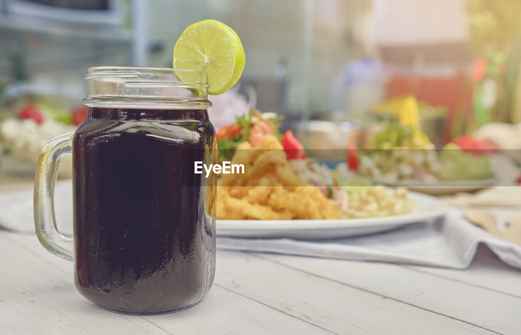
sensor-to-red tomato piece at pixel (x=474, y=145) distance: 92 centimetres
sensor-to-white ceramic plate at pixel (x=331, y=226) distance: 50 centimetres
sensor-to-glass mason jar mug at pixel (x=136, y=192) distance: 38 centimetres
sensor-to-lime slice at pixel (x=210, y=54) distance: 42 centimetres
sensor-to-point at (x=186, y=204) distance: 39 centimetres
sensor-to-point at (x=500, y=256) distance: 48 centimetres
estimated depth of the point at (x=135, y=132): 38 centimetres
